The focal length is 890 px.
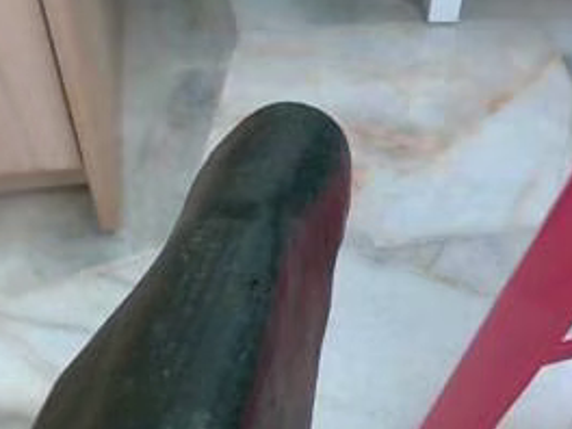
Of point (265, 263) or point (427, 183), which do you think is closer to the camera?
point (265, 263)

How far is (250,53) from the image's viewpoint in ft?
3.308

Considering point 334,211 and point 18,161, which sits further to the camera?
point 18,161

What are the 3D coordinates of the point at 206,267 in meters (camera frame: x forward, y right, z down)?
(0.071, -0.006, 0.004)

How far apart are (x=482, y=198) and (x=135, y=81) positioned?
1.275 ft

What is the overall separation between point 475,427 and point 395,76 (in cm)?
52.0

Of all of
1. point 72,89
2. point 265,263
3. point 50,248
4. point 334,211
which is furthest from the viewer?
point 50,248

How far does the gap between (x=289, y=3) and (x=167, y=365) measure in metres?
1.039

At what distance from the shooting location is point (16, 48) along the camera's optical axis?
0.672 metres

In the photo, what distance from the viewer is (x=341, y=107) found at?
3.145ft

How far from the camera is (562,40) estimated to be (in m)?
1.039

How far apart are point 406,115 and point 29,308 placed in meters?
0.413

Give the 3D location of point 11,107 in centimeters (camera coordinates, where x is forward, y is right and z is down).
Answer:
(71.7, -20.4, -8.4)

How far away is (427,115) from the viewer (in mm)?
952

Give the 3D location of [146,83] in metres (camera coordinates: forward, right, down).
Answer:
(0.974, -0.145, -0.141)

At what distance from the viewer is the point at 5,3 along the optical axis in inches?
25.16

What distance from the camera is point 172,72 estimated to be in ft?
3.241

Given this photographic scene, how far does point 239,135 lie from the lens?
0.332 feet

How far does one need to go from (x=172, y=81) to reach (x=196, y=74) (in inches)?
1.05

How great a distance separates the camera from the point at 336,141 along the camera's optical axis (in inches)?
4.12

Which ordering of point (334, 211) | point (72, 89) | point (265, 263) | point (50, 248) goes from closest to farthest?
point (265, 263), point (334, 211), point (72, 89), point (50, 248)

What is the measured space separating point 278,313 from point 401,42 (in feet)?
3.253
